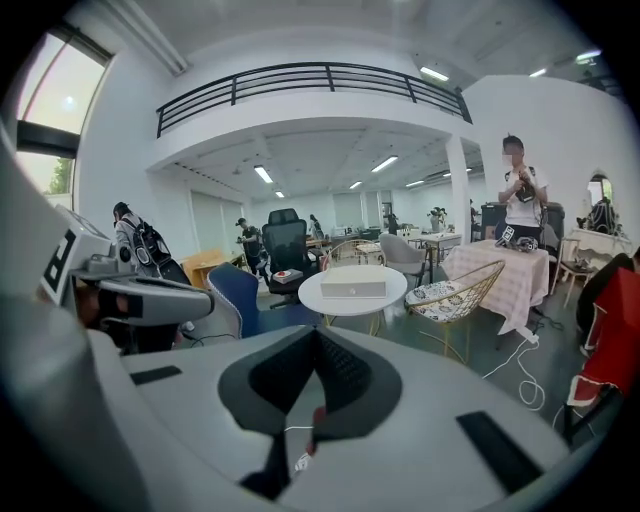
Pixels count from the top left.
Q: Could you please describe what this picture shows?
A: A wide fisheye view shows a bright indoor space with tables, chairs and several people, with a grey gripper in the foreground.
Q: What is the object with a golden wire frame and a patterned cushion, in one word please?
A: Chair.
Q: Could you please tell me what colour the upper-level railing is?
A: The railing is black.
Q: Which has the larger distance to the camera, the point at (225, 231) or the point at (304, 209)?
A: The point at (304, 209) is more distant.
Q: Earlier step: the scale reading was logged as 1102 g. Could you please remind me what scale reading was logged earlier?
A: The logged scale reading was 1102 g.
